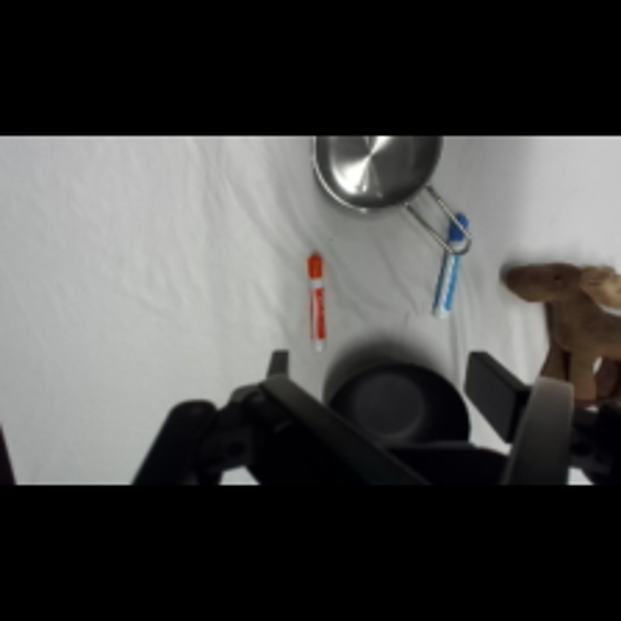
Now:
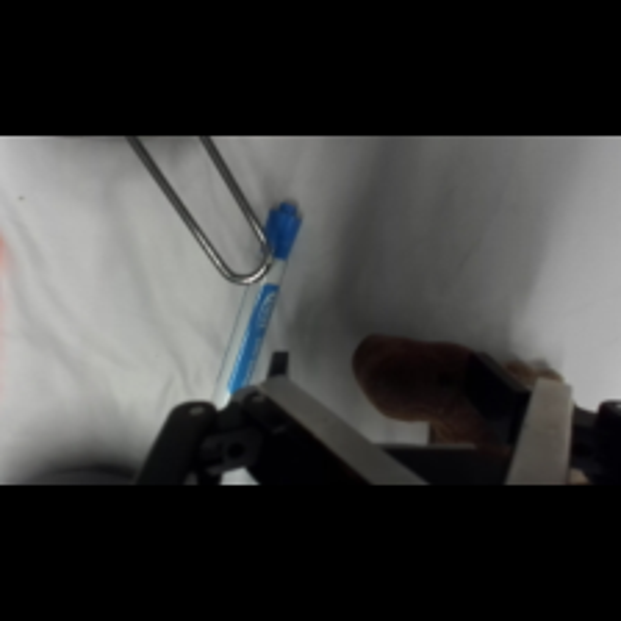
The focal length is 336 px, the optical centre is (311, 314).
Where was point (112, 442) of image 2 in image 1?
[382, 347]
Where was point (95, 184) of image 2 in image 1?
[365, 225]
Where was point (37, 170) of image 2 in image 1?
[338, 225]
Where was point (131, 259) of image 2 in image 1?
[385, 256]
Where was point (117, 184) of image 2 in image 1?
[375, 223]
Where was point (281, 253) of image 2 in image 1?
[461, 238]
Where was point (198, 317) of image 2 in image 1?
[419, 278]
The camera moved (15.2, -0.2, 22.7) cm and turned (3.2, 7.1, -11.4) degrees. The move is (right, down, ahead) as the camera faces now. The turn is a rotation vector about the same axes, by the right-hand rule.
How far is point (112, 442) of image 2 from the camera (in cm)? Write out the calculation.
Same point in image 1: (382, 347)
Lens distortion: small
Corrected for the turn = (382, 347) rotated by (-3.2, -7.1, 11.4) degrees = (330, 374)
Shift in x = 330 - 112 = 218 px
Pixels from centre = 330 - 311 = 19 px
Depth = (focal length * move right - pixels from centre * move ahead) / shift = (336 * 15.2 - 19 * 22.7) / 218 = (5107.2 - 431.3) / 218 = 4675.9 / 218 = 21.4 cm
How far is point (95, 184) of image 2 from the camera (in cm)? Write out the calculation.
Same point in image 1: (365, 225)
Lens distortion: small
Corrected for the turn = (365, 225) rotated by (-3.2, -7.1, 11.4) degrees = (337, 254)
Shift in x = 337 - 95 = 242 px
Pixels from centre = 337 - 311 = 26 px
Depth = (focal length * move right - pixels from centre * move ahead) / shift = (336 * 15.2 - 26 * 22.7) / 242 = (5107.2 - 590.2) / 242 = 4517 / 242 = 18.7 cm
